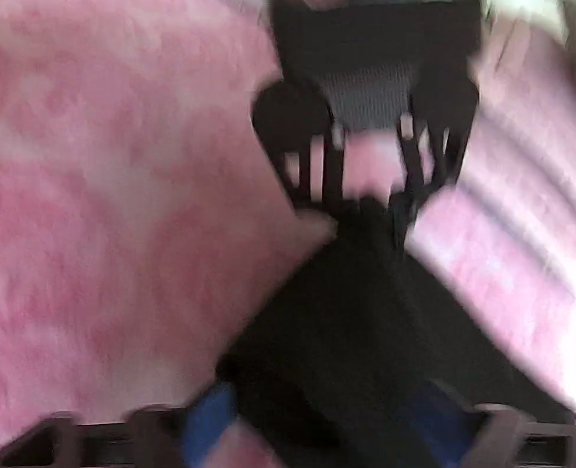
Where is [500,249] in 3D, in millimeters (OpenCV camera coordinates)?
(251, 14, 470)

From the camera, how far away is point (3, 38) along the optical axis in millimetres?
216

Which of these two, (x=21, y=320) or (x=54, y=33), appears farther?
(x=54, y=33)

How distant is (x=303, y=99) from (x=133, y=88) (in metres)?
0.117

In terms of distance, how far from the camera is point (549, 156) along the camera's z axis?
0.478 metres

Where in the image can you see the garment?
(368,320)

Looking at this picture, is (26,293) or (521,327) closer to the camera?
(26,293)

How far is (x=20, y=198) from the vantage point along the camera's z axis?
0.545ft

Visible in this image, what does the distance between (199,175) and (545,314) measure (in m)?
0.412

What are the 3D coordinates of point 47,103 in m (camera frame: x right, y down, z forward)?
(-0.133, -0.076, 0.208)

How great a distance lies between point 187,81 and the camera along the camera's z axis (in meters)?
0.304

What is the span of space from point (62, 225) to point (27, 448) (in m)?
0.123

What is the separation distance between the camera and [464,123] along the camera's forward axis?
231 millimetres

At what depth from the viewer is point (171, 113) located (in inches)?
10.49

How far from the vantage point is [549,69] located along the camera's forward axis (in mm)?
471

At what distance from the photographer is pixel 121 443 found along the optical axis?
0.078m

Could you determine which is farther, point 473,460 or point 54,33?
point 54,33

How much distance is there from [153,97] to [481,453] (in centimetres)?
26.8
